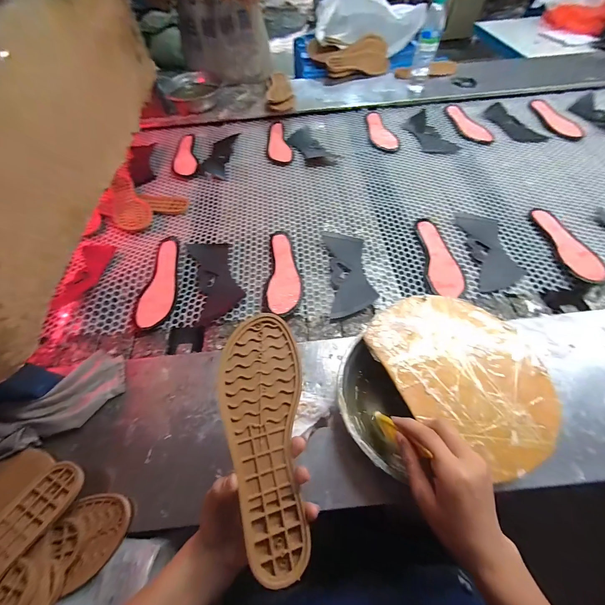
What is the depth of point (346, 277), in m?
0.590
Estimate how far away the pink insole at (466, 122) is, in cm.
86.7
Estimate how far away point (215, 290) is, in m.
0.601
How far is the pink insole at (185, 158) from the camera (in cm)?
85.5
